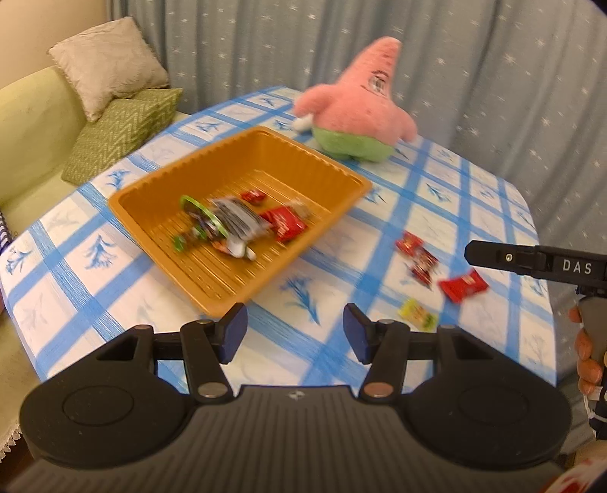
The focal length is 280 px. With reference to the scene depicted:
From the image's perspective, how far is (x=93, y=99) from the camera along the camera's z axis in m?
0.739

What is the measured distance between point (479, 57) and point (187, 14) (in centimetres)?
102.2

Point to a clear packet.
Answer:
(235,218)

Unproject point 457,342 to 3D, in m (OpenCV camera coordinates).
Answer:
(0.053, 0.034, 0.078)

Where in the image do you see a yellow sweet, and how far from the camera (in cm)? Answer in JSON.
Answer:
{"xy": [417, 315], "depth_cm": 29.6}

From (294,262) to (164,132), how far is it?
0.400m

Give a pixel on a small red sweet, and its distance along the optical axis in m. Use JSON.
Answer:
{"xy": [253, 196], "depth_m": 0.380}

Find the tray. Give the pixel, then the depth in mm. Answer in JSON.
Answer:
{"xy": [159, 207], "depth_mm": 335}

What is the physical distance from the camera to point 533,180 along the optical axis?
590mm

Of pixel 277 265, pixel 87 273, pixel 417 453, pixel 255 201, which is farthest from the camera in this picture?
pixel 255 201

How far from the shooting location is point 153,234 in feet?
1.091

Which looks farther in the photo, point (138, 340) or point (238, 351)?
point (238, 351)

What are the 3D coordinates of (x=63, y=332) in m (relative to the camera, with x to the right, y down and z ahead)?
(-0.256, 0.102, 0.220)

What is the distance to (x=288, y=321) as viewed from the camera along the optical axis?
285 millimetres

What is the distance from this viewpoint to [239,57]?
2.716ft

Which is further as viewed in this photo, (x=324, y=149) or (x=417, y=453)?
(x=324, y=149)

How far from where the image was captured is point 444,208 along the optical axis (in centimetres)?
46.2

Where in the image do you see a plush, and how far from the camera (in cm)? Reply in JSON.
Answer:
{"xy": [360, 114], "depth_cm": 42.1}

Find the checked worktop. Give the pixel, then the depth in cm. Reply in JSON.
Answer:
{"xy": [455, 197], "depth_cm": 49.7}

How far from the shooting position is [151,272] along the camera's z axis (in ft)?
0.972

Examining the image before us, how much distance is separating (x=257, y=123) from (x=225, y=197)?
0.849ft

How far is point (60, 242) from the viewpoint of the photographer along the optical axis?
29.5 cm

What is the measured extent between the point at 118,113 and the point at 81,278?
0.785m
